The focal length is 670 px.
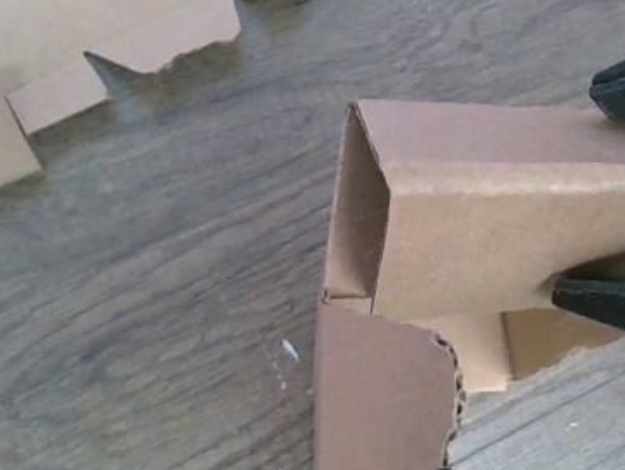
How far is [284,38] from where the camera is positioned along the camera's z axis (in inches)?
15.27

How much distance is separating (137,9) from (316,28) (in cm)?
10.1

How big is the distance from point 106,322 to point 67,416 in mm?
46

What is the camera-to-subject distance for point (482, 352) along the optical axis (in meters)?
0.31

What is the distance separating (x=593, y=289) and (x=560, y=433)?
0.21 m

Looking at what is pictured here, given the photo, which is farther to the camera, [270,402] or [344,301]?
[270,402]

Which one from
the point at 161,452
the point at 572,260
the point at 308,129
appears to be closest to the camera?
the point at 572,260

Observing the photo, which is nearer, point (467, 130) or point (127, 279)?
point (467, 130)

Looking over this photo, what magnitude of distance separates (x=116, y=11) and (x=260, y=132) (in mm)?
109

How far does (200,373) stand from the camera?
1.047 ft

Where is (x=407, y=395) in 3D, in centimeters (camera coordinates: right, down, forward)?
(2.0, 3.4, 13.8)

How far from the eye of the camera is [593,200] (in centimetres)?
12.2

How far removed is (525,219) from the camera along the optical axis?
126 mm

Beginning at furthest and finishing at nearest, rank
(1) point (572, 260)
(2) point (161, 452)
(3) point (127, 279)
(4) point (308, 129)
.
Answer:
1. (4) point (308, 129)
2. (3) point (127, 279)
3. (2) point (161, 452)
4. (1) point (572, 260)

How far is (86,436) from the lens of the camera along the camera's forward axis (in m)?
0.31

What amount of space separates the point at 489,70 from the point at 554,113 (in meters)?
0.24

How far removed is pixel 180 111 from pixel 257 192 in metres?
0.06

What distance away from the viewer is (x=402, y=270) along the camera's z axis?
5.35 inches

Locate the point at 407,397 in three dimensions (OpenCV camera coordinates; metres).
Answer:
(0.020, 0.034, 0.138)

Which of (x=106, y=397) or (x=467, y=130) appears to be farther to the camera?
(x=106, y=397)

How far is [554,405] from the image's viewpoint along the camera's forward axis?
12.50 inches

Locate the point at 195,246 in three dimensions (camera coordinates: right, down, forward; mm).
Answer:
(-58, 6, 342)

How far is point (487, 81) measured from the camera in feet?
1.25
